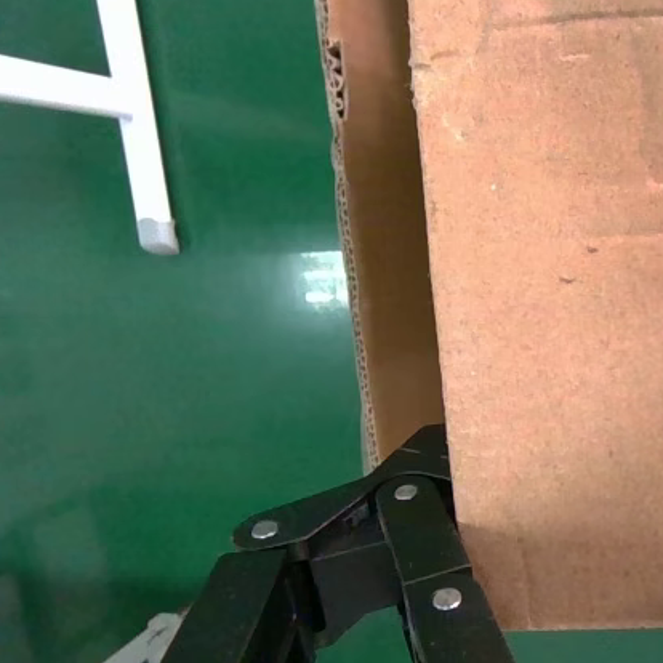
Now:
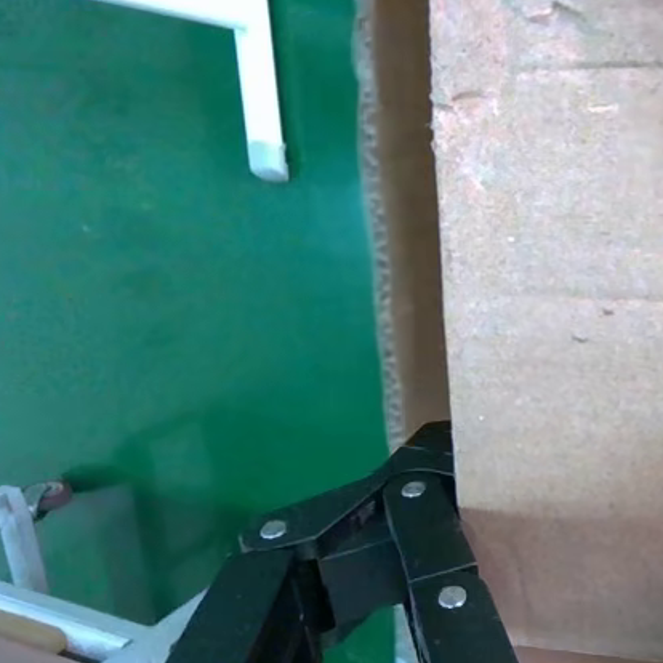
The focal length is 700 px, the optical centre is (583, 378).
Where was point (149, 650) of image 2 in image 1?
out of view
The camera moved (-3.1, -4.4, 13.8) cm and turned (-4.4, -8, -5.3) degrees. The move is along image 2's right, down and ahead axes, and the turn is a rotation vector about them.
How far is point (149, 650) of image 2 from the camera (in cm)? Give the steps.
In image 1: out of view, so can't triangulate
Estimated depth ≈ 104.3 cm
